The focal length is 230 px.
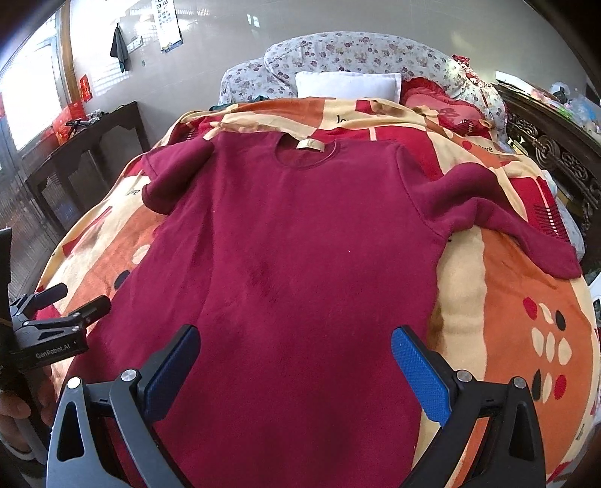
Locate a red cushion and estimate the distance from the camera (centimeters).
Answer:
[439,101], 59.9 centimeters

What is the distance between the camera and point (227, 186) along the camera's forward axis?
30.4 centimetres

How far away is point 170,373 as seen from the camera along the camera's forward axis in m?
0.07

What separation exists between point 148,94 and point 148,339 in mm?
1836

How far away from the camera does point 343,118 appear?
48.0 centimetres

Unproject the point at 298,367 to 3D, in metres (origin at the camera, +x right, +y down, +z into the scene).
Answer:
(0.002, 0.084, 0.166)

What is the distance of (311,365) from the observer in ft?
0.55

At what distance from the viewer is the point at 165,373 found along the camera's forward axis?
0.229 feet

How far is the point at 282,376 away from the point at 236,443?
0.225 feet

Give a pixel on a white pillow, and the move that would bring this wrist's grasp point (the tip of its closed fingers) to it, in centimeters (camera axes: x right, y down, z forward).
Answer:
[347, 85], offset (18.3, -66.5, 51.7)

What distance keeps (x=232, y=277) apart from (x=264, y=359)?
9.4 cm

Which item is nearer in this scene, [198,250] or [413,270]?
[413,270]

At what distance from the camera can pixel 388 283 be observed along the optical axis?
0.646 ft

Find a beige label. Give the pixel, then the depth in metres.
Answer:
(311, 144), 0.354 metres

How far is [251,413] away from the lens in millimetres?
145

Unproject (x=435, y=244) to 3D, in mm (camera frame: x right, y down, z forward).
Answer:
(139, -15, 201)

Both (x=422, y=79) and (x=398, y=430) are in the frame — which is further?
(x=422, y=79)

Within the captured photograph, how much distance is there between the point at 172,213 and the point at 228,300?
180 millimetres

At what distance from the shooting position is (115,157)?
1529 millimetres

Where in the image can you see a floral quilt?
[360,52]

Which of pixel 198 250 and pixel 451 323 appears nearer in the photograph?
pixel 451 323
